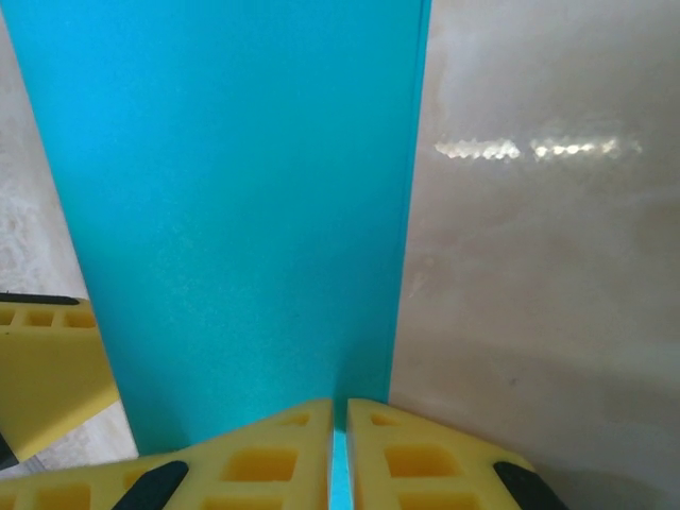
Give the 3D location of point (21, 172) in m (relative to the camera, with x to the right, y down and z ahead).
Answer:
(-0.156, -0.043, 0.202)

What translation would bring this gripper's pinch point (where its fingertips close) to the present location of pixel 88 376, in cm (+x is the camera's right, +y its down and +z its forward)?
(-7.9, 0.1, 3.6)

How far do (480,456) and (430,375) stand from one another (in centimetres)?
1.6

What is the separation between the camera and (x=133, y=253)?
0.091m

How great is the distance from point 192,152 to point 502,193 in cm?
5.6

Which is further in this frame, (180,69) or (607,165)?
(180,69)

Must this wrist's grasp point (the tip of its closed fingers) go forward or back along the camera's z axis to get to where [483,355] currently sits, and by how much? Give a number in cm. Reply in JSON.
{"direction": "back", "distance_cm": 2.4}

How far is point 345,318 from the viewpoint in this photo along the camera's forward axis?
0.082m

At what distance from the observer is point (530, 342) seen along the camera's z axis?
0.063 m

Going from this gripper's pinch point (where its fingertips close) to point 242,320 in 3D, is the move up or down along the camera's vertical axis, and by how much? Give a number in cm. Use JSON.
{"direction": "up", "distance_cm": 2.2}

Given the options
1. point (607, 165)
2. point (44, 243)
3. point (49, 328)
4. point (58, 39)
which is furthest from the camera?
point (44, 243)

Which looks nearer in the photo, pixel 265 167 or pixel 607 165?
pixel 607 165

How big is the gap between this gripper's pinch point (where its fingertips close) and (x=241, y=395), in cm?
2.6

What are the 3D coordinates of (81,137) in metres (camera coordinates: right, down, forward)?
(-0.050, -0.024, 0.080)

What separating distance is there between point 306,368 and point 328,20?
0.066m

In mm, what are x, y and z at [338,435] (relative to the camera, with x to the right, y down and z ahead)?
(0, 39, 94)

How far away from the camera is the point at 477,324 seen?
0.068 meters

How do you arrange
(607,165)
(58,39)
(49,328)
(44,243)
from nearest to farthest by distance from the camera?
(607,165)
(58,39)
(49,328)
(44,243)

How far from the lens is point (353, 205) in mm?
73

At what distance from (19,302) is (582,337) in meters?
0.158

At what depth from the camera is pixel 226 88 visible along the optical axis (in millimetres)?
73

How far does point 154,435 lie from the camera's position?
0.116 metres

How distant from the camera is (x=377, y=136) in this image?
0.067 metres

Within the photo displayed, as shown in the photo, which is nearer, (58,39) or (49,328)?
(58,39)

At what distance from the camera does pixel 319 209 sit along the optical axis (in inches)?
2.98

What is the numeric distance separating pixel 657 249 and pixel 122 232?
93 mm

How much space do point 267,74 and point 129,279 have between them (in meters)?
0.056
